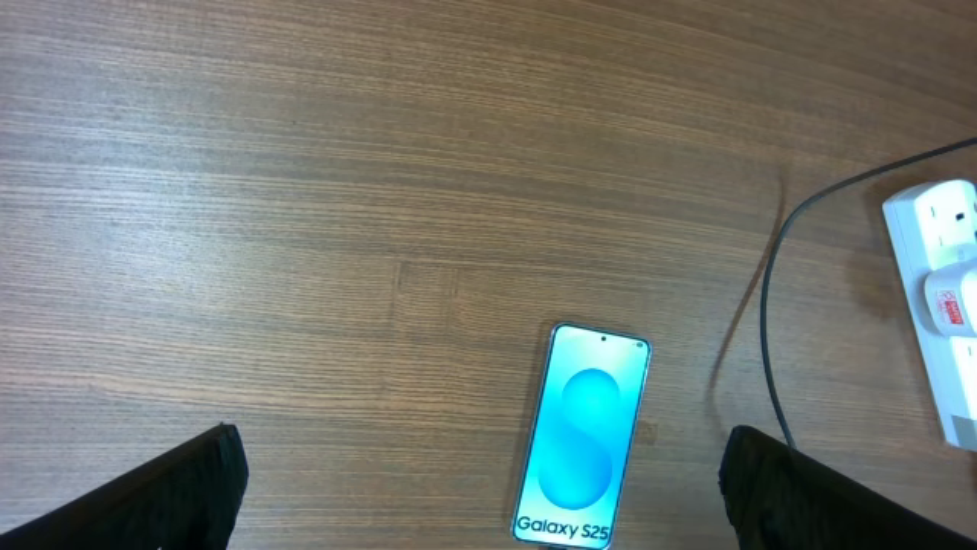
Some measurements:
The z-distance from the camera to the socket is 35 cm.
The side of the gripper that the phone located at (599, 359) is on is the right.
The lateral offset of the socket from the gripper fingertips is 32 cm to the right.
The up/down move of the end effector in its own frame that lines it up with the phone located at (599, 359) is 12 cm down.
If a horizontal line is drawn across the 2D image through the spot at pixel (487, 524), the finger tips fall above it.
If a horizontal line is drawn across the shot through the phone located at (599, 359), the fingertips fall below it.
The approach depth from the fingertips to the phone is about 20 cm.
